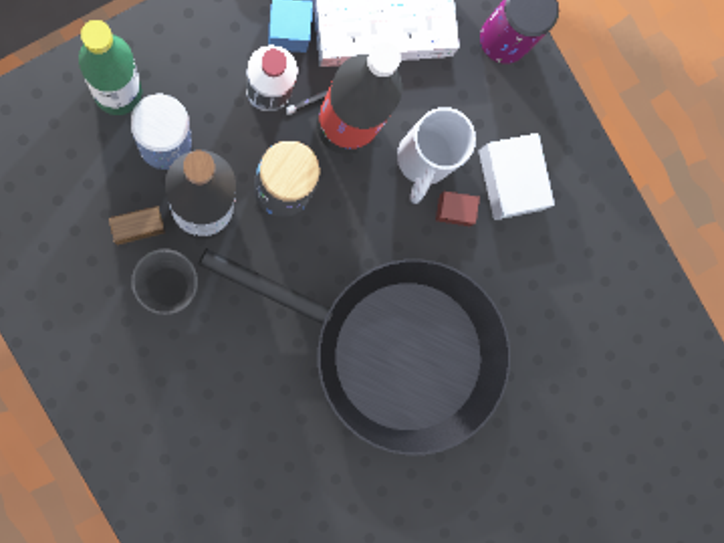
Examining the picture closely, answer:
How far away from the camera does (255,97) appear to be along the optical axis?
4.124ft

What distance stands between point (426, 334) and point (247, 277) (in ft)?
0.808

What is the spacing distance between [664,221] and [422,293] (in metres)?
1.102

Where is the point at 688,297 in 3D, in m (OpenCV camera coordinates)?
(0.425, 0.035, 1.359)

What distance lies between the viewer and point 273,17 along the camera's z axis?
1260 millimetres

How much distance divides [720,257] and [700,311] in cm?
95.3

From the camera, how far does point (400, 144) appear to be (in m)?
1.316

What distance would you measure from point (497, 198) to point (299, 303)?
0.284 m

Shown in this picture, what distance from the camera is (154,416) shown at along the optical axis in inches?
49.19

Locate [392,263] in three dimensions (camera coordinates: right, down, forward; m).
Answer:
(0.037, -0.010, 1.261)

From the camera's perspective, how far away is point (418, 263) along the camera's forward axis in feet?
4.162

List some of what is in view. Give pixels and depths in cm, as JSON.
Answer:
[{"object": "bottle", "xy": [200, 194], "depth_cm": 104.6}, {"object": "cup", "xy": [164, 281], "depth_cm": 126.0}, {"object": "box", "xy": [386, 19], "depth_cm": 128.9}, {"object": "block", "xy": [291, 25], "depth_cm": 126.2}]

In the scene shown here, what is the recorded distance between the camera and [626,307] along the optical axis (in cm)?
134.6

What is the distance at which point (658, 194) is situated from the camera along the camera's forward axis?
7.352 ft

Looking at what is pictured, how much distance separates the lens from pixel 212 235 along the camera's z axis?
1.247m
